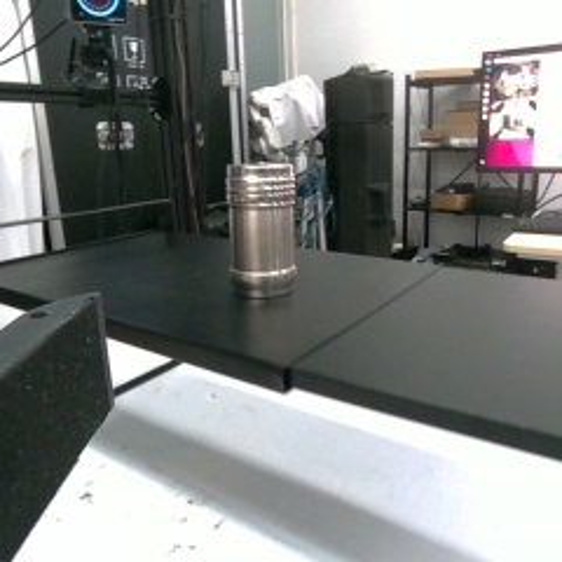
The width across the ribbed silver metal canister works out to 3.8 cm.
In real life, the ribbed silver metal canister is about 7.7 cm long.
The estimated depth of the ribbed silver metal canister from the camera is 29.3 cm.
